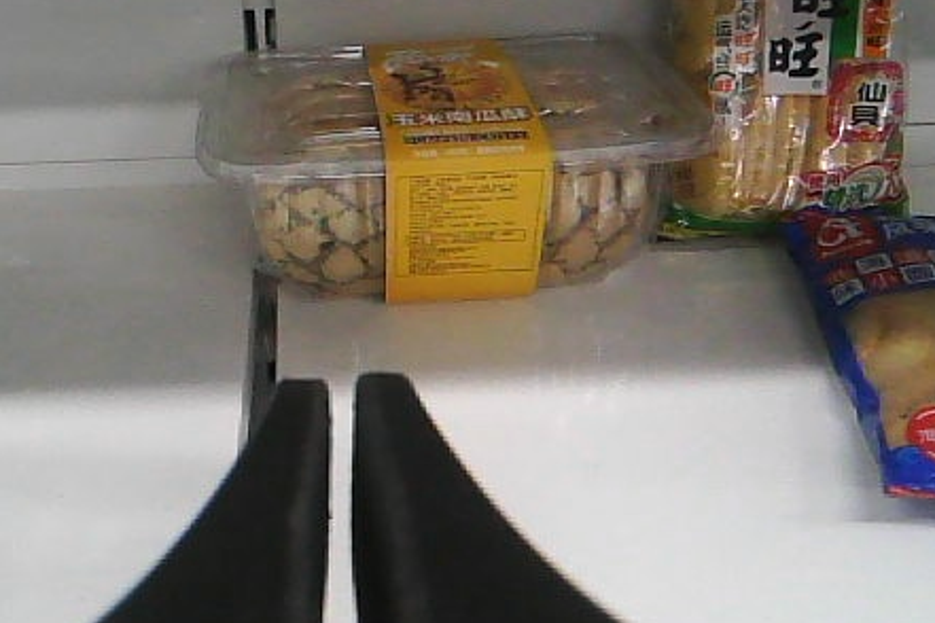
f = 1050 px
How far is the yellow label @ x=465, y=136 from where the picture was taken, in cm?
46.7 centimeters
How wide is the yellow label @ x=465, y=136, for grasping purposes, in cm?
7.3 centimeters
